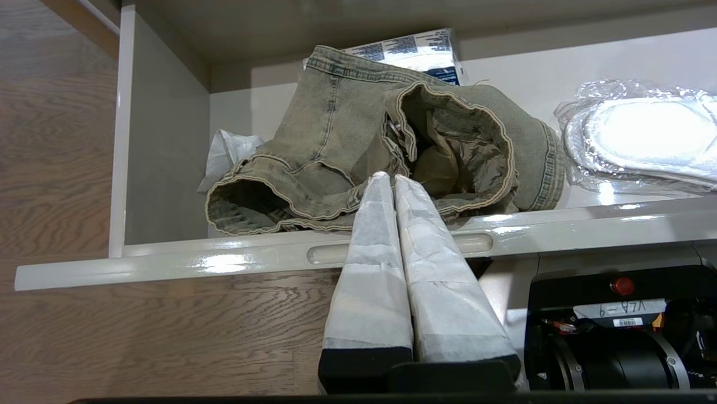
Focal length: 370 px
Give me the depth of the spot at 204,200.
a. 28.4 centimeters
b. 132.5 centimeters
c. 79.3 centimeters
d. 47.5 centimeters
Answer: d. 47.5 centimeters
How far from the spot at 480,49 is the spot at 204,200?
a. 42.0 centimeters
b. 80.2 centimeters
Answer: a. 42.0 centimeters
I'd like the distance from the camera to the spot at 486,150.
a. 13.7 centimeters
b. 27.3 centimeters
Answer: b. 27.3 centimeters
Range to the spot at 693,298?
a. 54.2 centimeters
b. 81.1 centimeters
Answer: a. 54.2 centimeters
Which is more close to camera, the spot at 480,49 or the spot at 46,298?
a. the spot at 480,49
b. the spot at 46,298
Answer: a. the spot at 480,49
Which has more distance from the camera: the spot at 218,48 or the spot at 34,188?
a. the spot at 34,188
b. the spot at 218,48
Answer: a. the spot at 34,188
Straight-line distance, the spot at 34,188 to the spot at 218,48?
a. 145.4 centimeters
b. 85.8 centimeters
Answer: b. 85.8 centimeters
